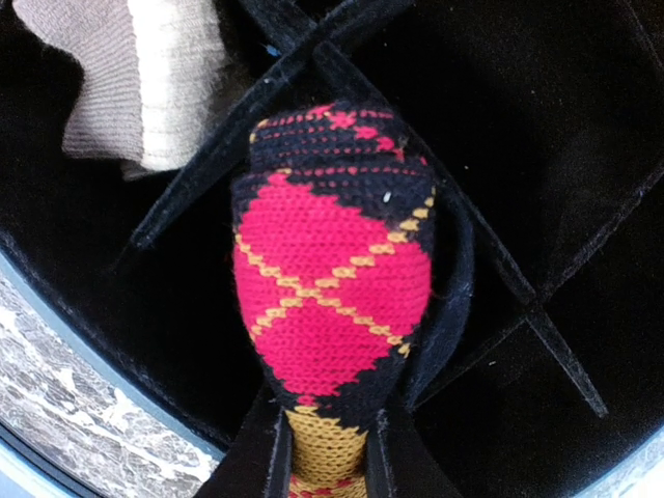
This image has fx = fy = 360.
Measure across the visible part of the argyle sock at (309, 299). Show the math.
Physical span ~ 3.2 cm
Endpoints: (240, 301), (429, 297)
Span in pixels = sqrt((429 - 240)**2 + (301 - 297)**2) = 189 px
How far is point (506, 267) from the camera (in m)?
0.081
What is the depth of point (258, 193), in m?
0.055
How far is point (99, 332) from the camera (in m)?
0.068
